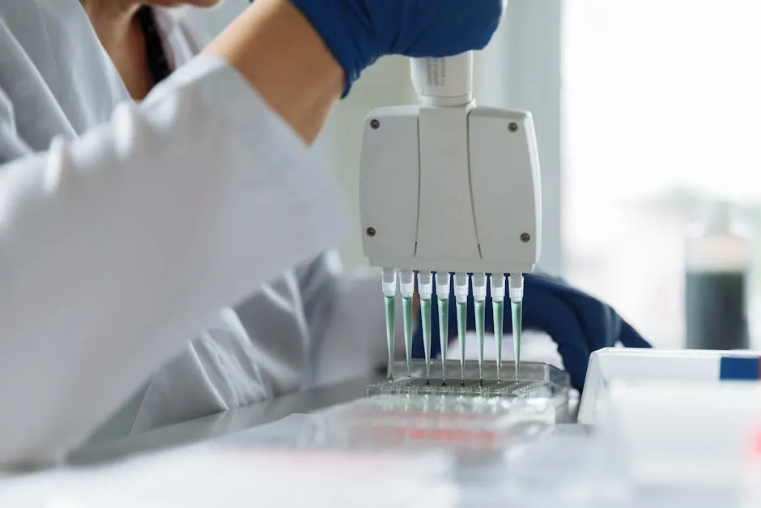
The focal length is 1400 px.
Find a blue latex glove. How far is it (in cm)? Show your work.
Pixel: (552, 319)
Endpoints: (418, 324), (649, 345)
Apparent size = √((649 − 418)² + (345 − 324)²) = 232 px
Physical size ≈ 13.1 cm
Depth = focal length × physical size / apparent size = 1400 × 13.1 / 232 = 79.1 cm
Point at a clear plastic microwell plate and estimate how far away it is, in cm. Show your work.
Pixel: (428, 421)
Endpoints: (309, 429), (554, 416)
Apparent size = √((554 − 309)² + (429 − 416)²) = 245 px
Physical size ≈ 10.8 cm
Depth = focal length × physical size / apparent size = 1400 × 10.8 / 245 = 61.7 cm
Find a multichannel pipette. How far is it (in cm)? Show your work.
Pixel: (449, 201)
Endpoints: (440, 60), (464, 376)
Apparent size = √((464 − 440)² + (376 − 60)²) = 317 px
Physical size ≈ 14.7 cm
Depth = focal length × physical size / apparent size = 1400 × 14.7 / 317 = 64.9 cm
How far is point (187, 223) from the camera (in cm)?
57.4
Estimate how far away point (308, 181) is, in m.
0.607
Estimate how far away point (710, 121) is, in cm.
117.4
